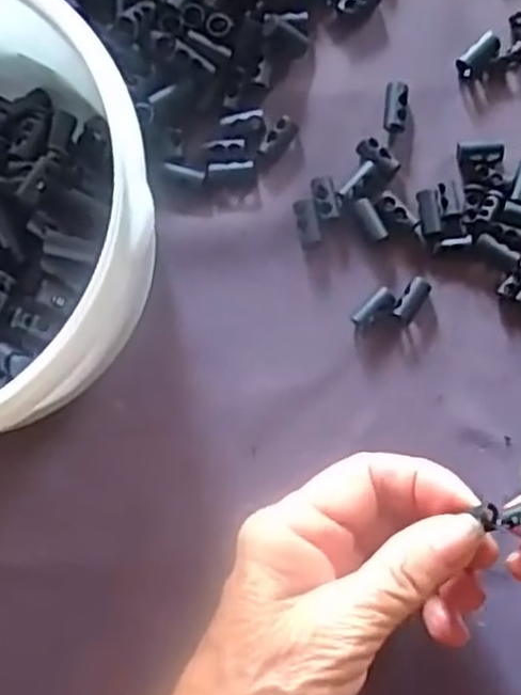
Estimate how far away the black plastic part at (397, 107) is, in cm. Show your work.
Opposite edges: (398, 81), (394, 134)
True span ≈ 2.2 cm
Span in the image = √((398 - 394)² + (134 - 81)²) = 53 px
Focal length ≈ 740 px
Distance = focal length · true span / span in the image = 740 · 2.2 / 53 = 30.7 cm
